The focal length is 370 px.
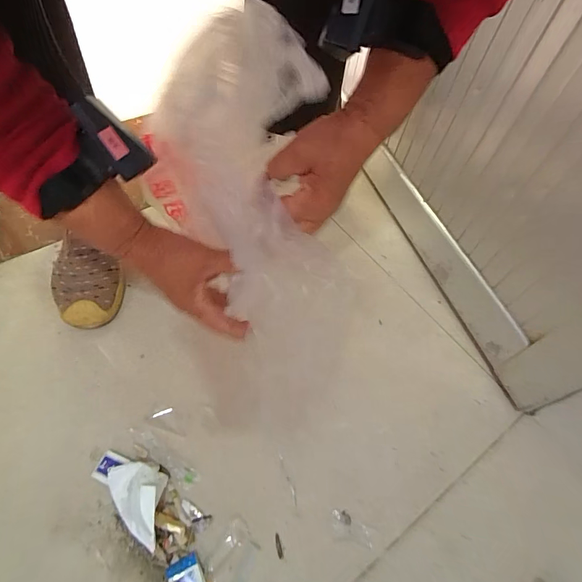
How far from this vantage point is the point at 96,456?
16.60 inches

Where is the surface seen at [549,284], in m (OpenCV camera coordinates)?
(0.299, -0.009, 0.442)

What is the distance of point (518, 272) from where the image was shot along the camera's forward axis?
469 millimetres

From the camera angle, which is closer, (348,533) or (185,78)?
(185,78)

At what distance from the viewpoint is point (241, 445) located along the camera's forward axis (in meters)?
0.448

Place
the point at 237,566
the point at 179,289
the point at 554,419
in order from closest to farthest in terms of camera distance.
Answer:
the point at 179,289 → the point at 237,566 → the point at 554,419

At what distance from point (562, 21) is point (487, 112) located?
11.1 centimetres

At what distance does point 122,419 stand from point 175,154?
32.0cm

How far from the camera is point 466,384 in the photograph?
1.725ft

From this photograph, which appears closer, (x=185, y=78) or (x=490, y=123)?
(x=185, y=78)

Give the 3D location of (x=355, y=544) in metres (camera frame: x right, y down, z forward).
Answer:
(0.067, 0.268, 0.408)

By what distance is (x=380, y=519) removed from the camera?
42.4cm

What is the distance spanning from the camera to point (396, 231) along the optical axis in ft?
2.152

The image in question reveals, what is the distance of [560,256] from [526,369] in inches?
5.74

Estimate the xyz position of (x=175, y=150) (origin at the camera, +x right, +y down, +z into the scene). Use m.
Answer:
(-0.126, -0.153, 0.382)

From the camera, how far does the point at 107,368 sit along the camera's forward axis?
468mm

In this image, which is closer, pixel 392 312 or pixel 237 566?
pixel 237 566

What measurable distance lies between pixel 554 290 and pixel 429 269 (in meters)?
0.193

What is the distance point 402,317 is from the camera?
0.576 m

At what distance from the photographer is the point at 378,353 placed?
1.769 ft

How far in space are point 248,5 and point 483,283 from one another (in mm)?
437

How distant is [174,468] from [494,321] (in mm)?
447

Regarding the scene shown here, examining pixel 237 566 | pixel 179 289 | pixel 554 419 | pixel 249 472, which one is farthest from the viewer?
pixel 554 419
